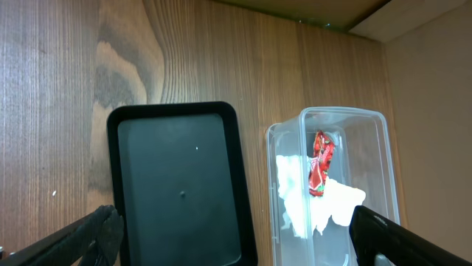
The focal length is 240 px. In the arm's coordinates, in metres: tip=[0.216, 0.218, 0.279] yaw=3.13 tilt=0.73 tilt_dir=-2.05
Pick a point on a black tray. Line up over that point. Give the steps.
Black tray: pixel (179, 177)
Spot straight below the gripper: (161, 187)
Error right in the picture ≈ 0.026 m
Error up in the picture ≈ 0.015 m
Picture right, in the arm's axes = (cos(yaw), sin(yaw)) = (cos(3.13), sin(3.13)) = (-1.000, 0.012)
Picture up, in the arm's axes = (-sin(yaw), cos(yaw)) = (-0.012, -1.000)
Move = error right · picture right + error up · picture up = 0.026 · (-1.000, 0.012) + 0.015 · (-0.012, -1.000) = (-0.026, -0.015) m
Target = tip + move = (0.216, 0.218) + (-0.026, -0.015) = (0.190, 0.203) m
Length of the move = √((-0.026)² + (-0.015)²) = 0.030 m
Lined up before the move (within 0.02 m)? 0.030 ≥ 0.02, so no
